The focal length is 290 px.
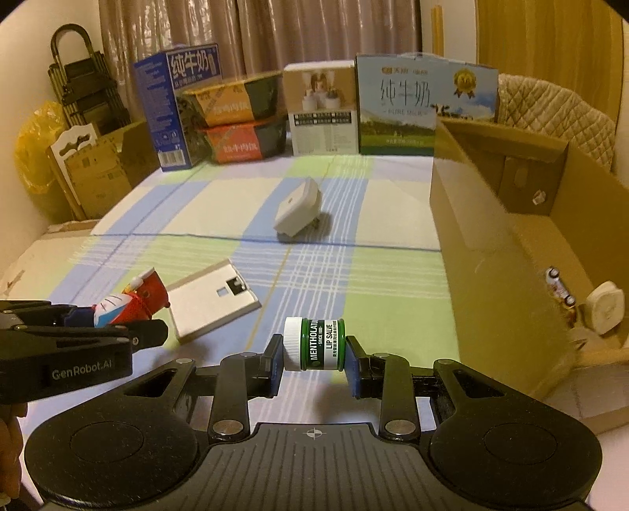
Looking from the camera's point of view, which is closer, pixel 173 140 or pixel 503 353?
pixel 503 353

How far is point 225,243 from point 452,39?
34.08 inches

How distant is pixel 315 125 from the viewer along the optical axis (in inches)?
20.12

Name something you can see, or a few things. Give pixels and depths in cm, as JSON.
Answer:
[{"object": "green lip salve jar", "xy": [314, 345], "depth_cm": 13.2}, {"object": "white plug adapter", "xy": [297, 214], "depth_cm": 32.7}, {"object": "flat white plate", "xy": [214, 304], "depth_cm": 28.6}, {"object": "open cardboard box", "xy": [491, 251], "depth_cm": 15.7}]

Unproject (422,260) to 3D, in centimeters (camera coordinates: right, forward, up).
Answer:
(11.9, 30.7, 1.3)

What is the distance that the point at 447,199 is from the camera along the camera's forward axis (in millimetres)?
272

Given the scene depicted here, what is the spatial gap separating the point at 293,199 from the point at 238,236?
89mm

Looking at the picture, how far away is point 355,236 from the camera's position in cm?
34.9

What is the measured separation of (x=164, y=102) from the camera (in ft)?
1.559

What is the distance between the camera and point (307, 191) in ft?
1.076

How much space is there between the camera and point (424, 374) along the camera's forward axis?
0.087 meters

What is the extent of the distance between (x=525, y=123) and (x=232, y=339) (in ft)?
2.406

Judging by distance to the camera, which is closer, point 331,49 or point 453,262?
point 453,262

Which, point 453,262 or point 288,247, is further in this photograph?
point 288,247

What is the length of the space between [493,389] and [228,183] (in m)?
0.517

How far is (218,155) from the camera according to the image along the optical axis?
556 millimetres

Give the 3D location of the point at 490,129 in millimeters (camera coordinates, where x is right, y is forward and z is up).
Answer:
(220, 288, 179)

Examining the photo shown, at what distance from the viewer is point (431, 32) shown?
2.519ft
